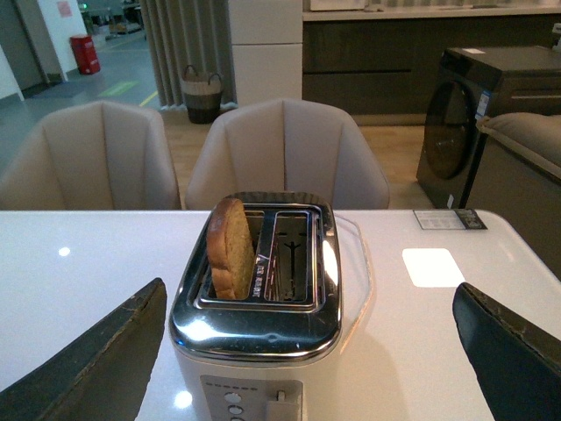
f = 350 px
Only counting the approach direction, the bread is forward of the fingertip plane by 195 mm.
The lateral move that lines the hand up with the bread is 56 mm left.
